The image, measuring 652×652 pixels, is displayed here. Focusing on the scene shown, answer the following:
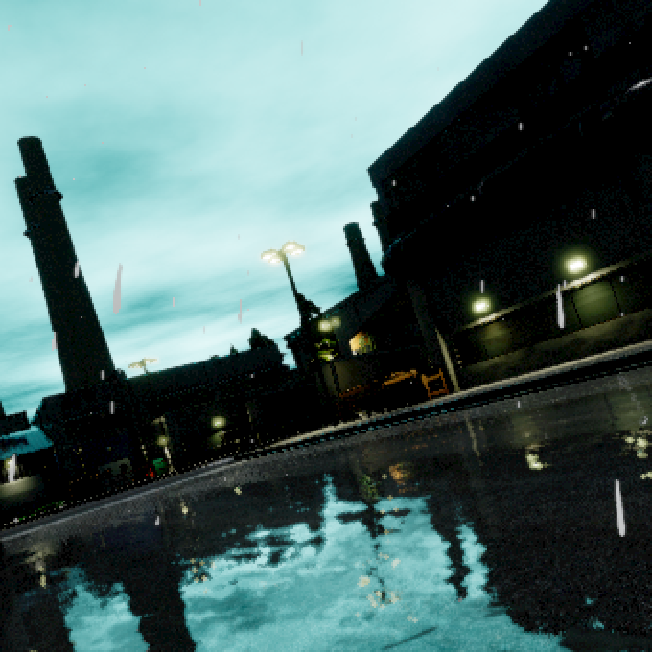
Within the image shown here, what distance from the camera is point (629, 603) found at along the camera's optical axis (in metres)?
2.13

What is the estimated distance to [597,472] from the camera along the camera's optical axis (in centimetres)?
435

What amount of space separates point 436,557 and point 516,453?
3217 mm

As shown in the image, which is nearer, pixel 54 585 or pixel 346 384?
pixel 54 585

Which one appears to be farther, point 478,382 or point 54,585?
point 478,382

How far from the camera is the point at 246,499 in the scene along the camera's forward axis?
394 inches

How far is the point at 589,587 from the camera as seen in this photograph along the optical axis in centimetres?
236

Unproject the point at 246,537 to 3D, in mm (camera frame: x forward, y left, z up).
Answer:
(6015, 819, -2185)

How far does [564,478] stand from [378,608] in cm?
225

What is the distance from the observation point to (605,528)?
305cm

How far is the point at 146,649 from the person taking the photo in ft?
10.5

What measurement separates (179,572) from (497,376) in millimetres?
21322

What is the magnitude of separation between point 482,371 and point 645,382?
1606cm

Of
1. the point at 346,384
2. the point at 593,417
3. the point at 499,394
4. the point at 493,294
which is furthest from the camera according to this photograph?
the point at 346,384

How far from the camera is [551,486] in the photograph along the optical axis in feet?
14.3

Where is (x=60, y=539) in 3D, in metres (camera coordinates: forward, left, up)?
(13.75, 6.29, -5.11)

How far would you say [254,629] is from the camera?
3.00m

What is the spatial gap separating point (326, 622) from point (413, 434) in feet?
35.5

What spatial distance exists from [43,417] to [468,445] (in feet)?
199

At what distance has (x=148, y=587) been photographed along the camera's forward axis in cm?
491

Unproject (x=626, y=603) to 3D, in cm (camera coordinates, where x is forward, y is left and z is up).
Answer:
(213, -106, -99)

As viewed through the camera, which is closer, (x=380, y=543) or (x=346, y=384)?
(x=380, y=543)

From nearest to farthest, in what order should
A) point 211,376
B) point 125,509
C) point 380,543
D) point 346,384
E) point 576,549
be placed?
1. point 576,549
2. point 380,543
3. point 125,509
4. point 346,384
5. point 211,376
